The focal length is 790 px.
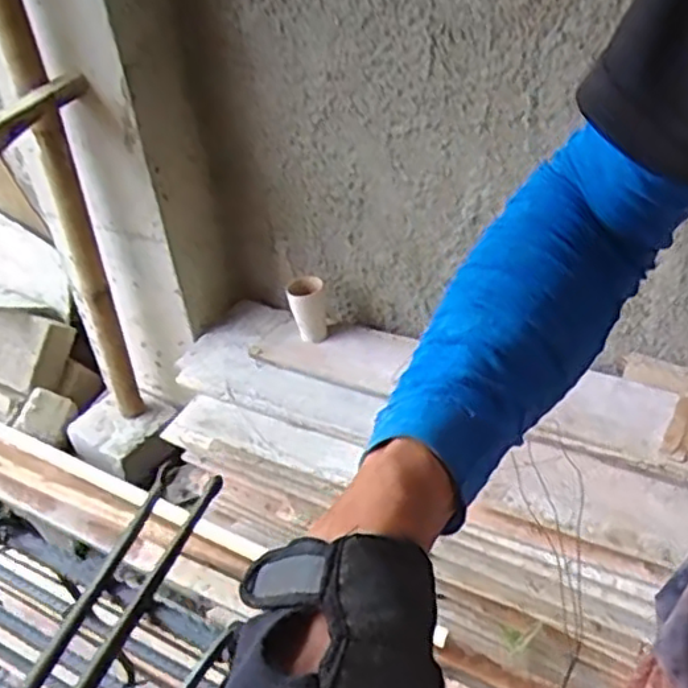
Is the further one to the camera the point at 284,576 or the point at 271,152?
the point at 271,152

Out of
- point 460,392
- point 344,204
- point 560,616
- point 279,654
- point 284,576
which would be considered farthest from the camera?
point 344,204

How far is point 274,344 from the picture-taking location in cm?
171.3

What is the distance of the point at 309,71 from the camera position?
1475 millimetres

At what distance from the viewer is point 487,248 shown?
382 mm

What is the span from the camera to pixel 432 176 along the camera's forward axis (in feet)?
4.694

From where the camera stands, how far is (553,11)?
1178mm

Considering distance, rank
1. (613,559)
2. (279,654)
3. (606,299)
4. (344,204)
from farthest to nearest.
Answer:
(344,204) → (613,559) → (606,299) → (279,654)

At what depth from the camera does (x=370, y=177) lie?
1.505 m

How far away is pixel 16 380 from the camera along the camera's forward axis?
85.73 inches

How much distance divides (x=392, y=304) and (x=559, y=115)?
539 millimetres

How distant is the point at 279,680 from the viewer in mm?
233

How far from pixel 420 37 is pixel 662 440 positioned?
0.770 metres

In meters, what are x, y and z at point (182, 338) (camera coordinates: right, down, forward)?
(-0.373, -0.011, 1.839)

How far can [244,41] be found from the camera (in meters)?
1.526

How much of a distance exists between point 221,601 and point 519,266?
1291 mm

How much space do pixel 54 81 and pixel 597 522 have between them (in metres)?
1.334

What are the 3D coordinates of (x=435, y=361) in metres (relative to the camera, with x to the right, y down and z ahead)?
(0.040, 0.008, 0.341)

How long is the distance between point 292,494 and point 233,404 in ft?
0.727

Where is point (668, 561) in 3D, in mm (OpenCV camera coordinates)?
(494, 331, 1172)

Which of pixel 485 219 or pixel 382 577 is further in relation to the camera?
pixel 485 219

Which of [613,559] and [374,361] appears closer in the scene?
[613,559]

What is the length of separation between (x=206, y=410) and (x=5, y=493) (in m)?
0.612
